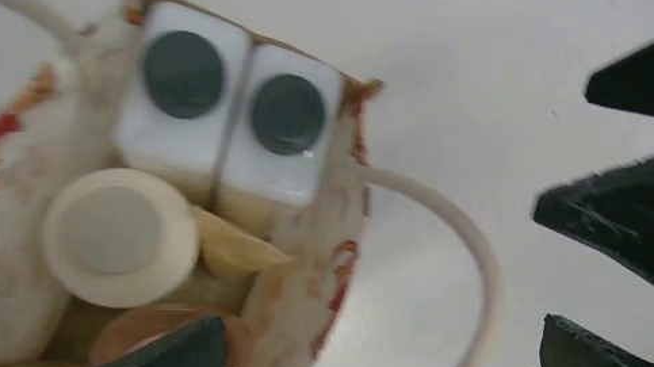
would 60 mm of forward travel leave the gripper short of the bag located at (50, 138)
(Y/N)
Y
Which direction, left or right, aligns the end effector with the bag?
left
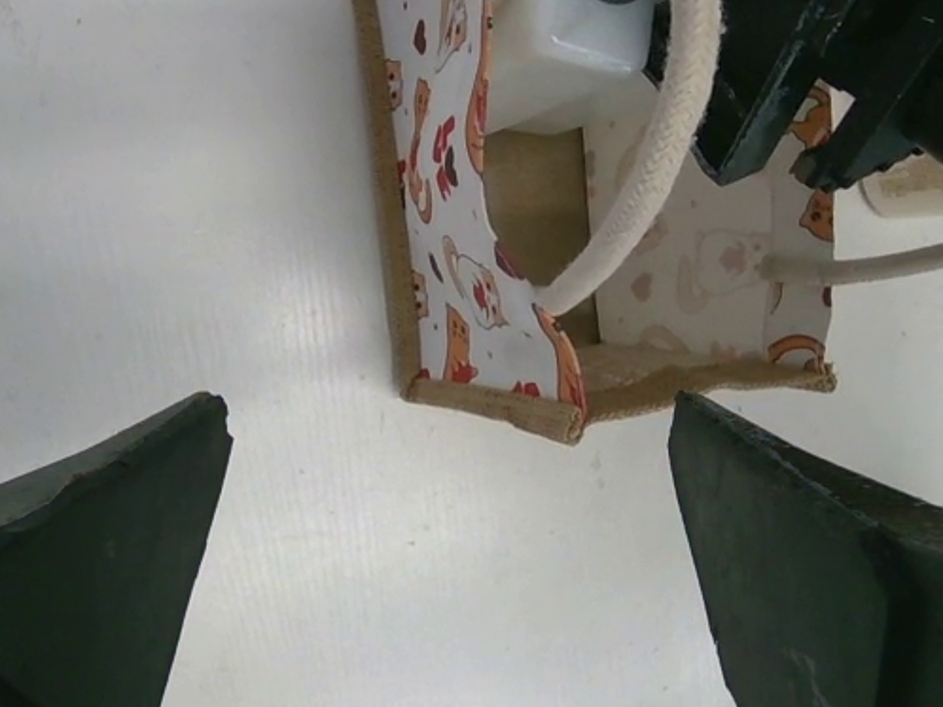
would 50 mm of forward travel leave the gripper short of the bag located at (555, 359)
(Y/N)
Y
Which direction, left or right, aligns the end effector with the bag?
right
